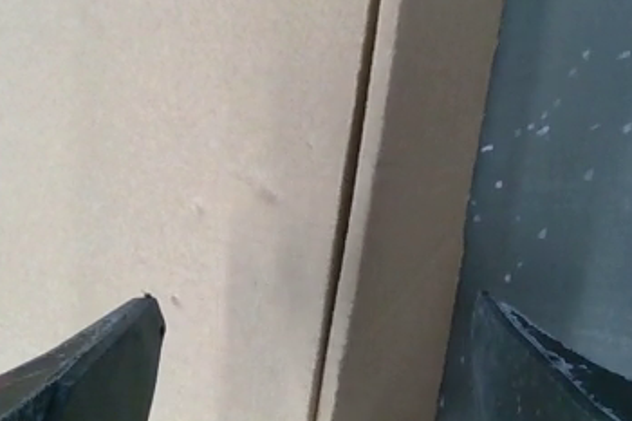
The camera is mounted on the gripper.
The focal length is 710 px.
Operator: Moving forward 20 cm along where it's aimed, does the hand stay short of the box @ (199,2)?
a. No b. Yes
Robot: a
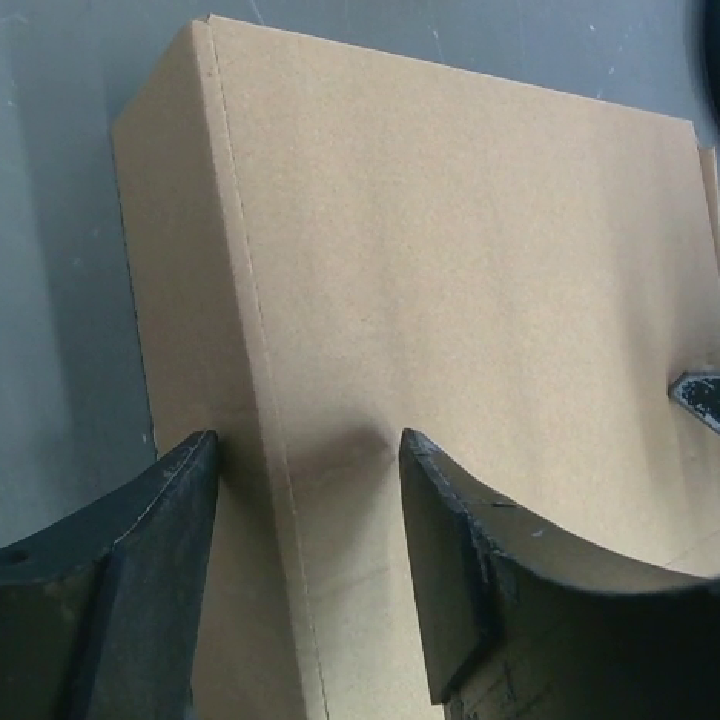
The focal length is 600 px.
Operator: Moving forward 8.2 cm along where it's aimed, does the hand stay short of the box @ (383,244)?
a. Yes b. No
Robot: b
